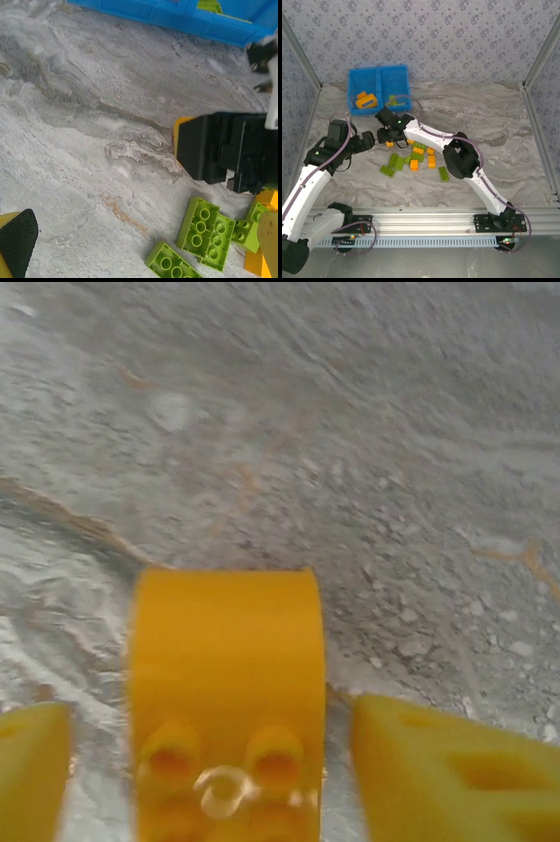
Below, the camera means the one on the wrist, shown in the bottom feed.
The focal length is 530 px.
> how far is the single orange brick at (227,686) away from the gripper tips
The gap is 1.2 centimeters.
